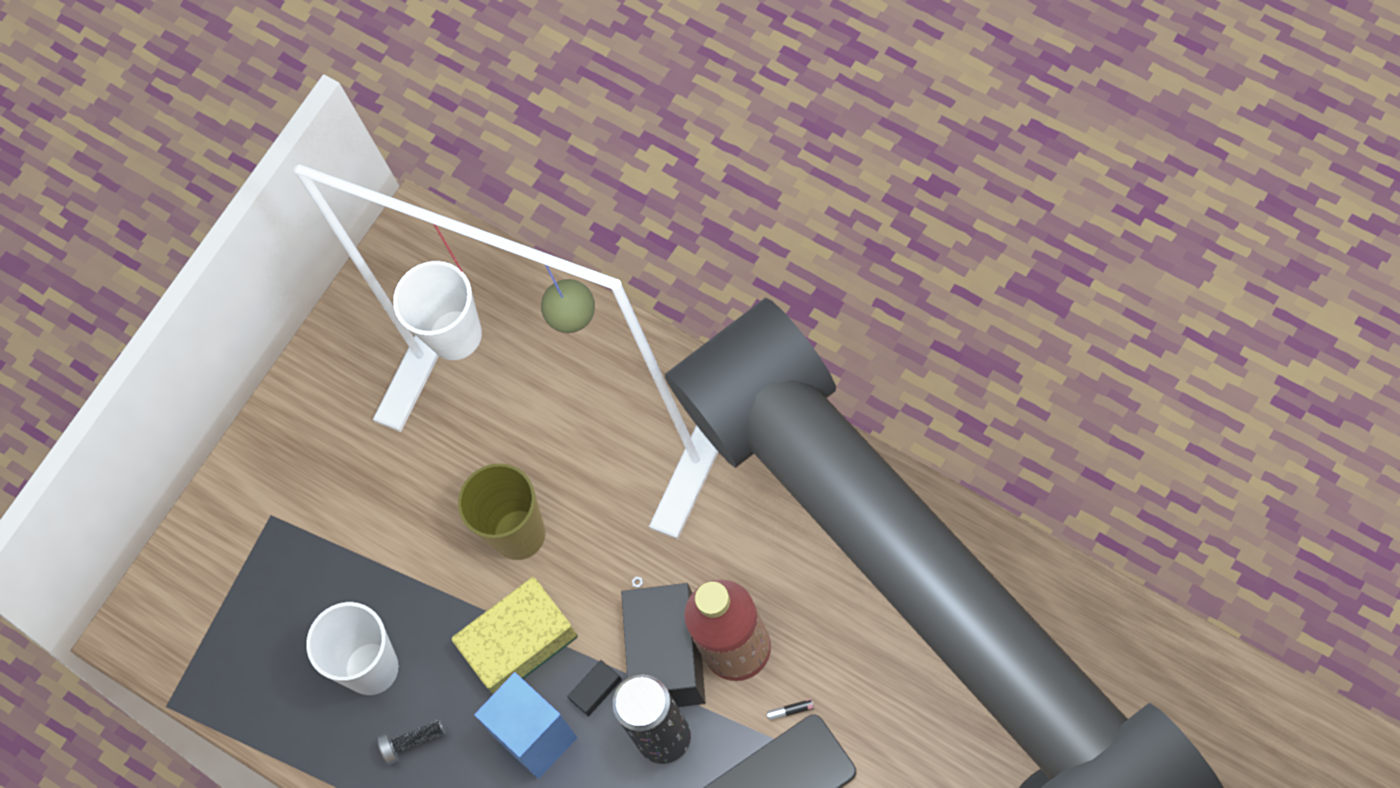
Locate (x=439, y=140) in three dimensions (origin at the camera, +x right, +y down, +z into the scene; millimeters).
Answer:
(-364, -354, 4100)

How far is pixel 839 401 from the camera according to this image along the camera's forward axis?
152.23 inches

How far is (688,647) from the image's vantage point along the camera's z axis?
2.777m

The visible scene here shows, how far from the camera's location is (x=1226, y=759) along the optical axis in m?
2.724

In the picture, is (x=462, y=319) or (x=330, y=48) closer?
(x=462, y=319)

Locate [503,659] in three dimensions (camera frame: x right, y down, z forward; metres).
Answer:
(-0.189, 0.255, 2.826)

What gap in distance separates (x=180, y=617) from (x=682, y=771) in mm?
539

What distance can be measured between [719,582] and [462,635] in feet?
0.910

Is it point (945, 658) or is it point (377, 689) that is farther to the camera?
point (377, 689)

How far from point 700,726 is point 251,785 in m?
0.981

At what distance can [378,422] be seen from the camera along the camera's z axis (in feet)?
9.759

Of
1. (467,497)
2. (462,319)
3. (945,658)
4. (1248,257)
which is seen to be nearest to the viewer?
(945,658)

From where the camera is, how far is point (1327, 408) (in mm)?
3760

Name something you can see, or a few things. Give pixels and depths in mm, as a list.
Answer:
- cup (353, 648): 2886 mm
- ball (568, 306): 2593 mm

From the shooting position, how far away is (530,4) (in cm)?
415.6

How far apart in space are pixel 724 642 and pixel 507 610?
24.6cm

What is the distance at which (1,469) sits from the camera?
4.021 meters

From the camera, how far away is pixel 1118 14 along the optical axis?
13.149ft
